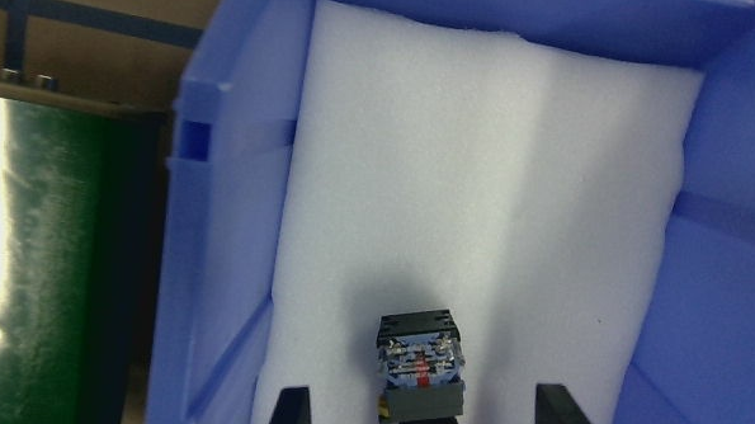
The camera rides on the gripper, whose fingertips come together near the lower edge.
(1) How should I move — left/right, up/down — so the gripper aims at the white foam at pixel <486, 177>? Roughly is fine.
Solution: Move the gripper 4 cm to the right and 6 cm up.
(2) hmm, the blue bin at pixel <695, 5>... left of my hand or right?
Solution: Should be right.
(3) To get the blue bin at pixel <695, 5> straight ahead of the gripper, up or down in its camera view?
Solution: Direction: up.
